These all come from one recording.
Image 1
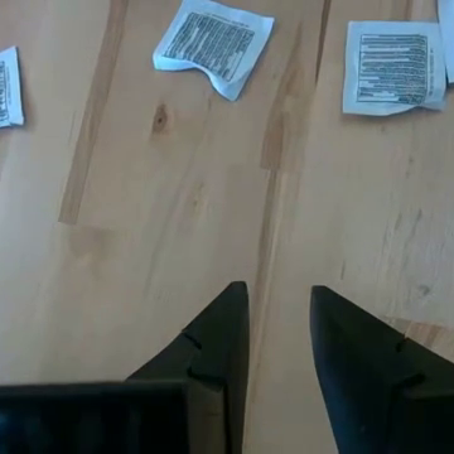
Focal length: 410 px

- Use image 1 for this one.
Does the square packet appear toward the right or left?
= right
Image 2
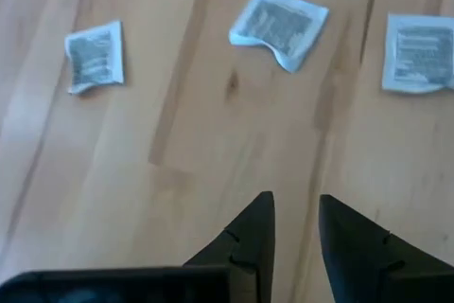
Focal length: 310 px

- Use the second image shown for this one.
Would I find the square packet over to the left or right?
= right
